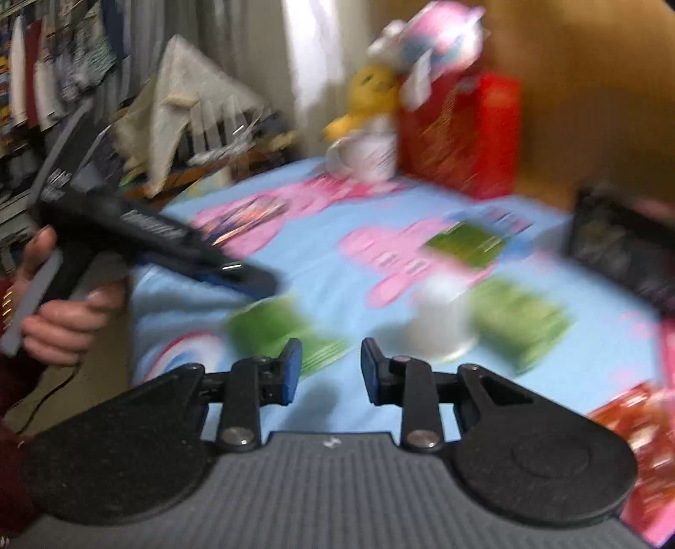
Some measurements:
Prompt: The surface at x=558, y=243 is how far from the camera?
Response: 31 cm

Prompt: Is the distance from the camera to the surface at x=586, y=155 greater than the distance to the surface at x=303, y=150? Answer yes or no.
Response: No

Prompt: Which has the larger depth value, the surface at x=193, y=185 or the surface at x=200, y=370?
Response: The surface at x=193, y=185

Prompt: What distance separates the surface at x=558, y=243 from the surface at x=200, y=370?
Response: 39 cm

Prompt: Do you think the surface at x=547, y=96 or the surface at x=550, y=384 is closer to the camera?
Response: The surface at x=550, y=384

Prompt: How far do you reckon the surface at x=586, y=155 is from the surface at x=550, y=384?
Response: 40 cm

